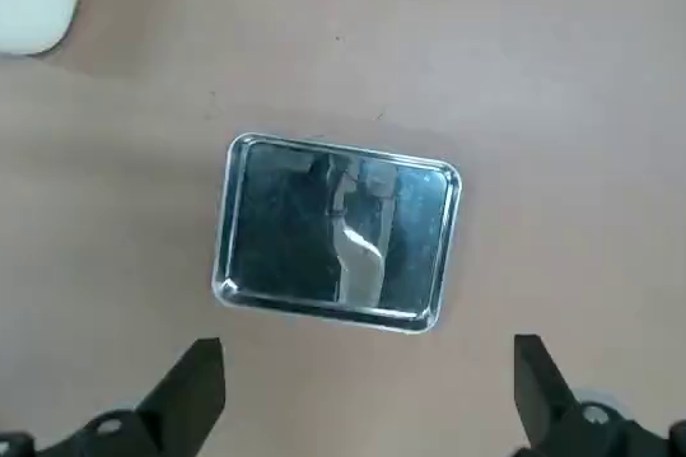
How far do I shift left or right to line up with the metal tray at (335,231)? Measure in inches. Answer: 2.7 inches left.
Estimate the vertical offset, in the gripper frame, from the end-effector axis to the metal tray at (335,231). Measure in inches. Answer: 2.7 inches down.
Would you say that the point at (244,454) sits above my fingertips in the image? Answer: No.
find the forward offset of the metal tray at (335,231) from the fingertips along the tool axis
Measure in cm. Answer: Approx. 41.4 centimetres.
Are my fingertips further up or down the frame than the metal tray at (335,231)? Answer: Down.
